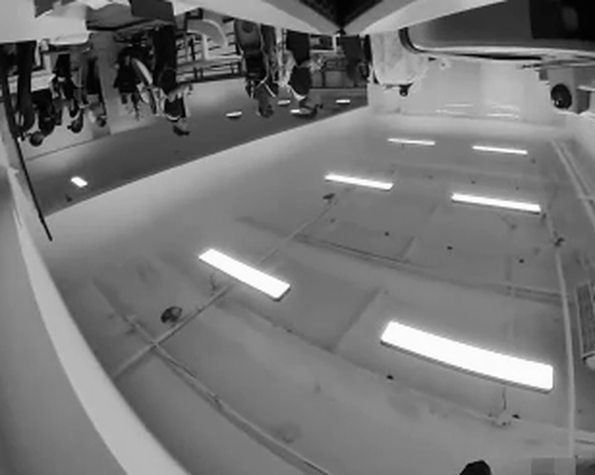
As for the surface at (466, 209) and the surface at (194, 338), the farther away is the surface at (466, 209).
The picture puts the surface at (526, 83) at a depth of 4.1 m.
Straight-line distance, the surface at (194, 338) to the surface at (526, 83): 6.7 m.
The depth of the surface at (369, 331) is 2.8 m.
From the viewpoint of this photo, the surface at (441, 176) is 5.5 m away.
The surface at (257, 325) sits 2.8 m from the camera.
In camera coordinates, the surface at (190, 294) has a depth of 3.3 m.
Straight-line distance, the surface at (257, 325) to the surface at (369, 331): 1.1 m.
